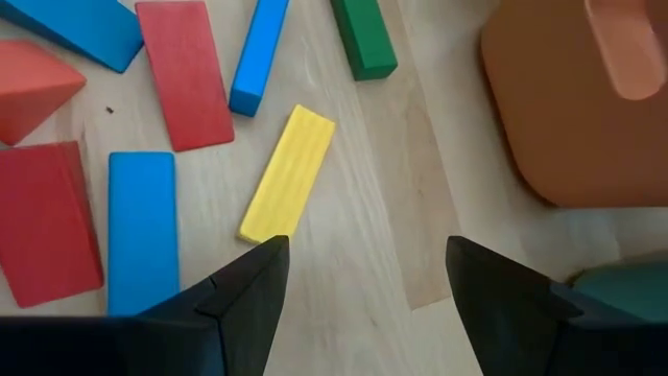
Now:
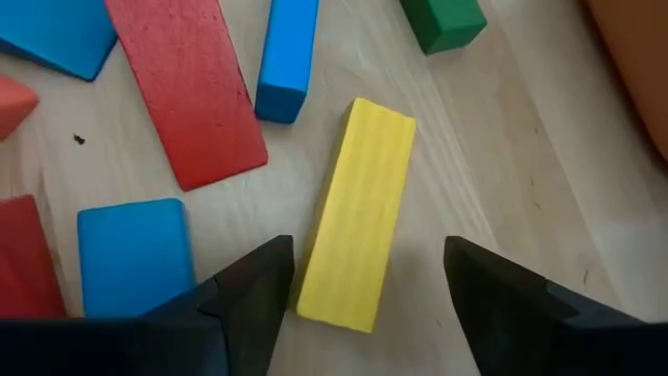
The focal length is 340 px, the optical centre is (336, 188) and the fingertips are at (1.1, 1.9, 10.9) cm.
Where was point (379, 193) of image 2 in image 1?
[302, 171]
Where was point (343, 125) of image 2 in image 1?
[286, 122]
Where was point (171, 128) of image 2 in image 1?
[171, 109]
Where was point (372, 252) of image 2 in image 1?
[292, 206]
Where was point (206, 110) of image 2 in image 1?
[195, 99]
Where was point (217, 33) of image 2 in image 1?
[208, 50]
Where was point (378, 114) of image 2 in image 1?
[310, 117]
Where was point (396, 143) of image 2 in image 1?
[319, 138]
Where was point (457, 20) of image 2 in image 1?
[376, 61]
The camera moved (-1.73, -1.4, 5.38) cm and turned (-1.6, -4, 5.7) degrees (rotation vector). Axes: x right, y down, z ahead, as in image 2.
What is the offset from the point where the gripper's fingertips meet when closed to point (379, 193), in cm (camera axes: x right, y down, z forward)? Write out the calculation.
Same point in image 1: (302, 171)
Lens distortion: small
Without the rotation = (302, 171) rotated by (1.6, 4, -5.7) degrees = (324, 164)
Shift in x = 324 - 379 = -55 px
Pixels from centre = 324 - 336 = -12 px
Depth = (focal length * move right - pixels from centre * move ahead) / shift = (340 * (-1.73) - (-12) * 5.38) / (-55) = (-588.2 - (-64.56)) / (-55) = -523.64 / (-55) = 9.5 cm
Right of the camera = (x - centre x) * depth / focal length = (379 - 336) * 9.5 / 340 = 1.2 cm
Down from the camera = (y - centre y) * depth / focal length = (193 - 188) * 9.5 / 340 = 0.1 cm
From the fingertips = (right, down, depth) - fingertips = (1.2, 0.1, 9.5) - (1.1, 1.9, 10.9) = (0.1, -1.8, -1.4) cm
Is that point where the fingertips would close? no
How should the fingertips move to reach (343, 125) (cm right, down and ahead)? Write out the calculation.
Same point in image 1: (286, 122)
Lens distortion: small
Without the rotation = (286, 122) rotated by (1.6, 4, -5.7) degrees = (303, 117)
Shift in x = 303 - 343 = -40 px
Pixels from centre = 303 - 336 = -33 px
Depth = (focal length * move right - pixels from centre * move ahead) / shift = (340 * (-1.73) - (-33) * 5.38) / (-40) = (-588.2 - (-177.54)) / (-40) = -410.66 / (-40) = 10.3 cm
Right of the camera = (x - centre x) * depth / focal length = (343 - 336) * 10.3 / 340 = 0.2 cm
Down from the camera = (y - centre y) * depth / focal length = (125 - 188) * 10.3 / 340 = -1.9 cm
From the fingertips = (right, down, depth) - fingertips = (0.2, -1.9, 10.3) - (1.1, 1.9, 10.9) = (-0.9, -3.8, -0.6) cm
Is that point where the fingertips would close? no
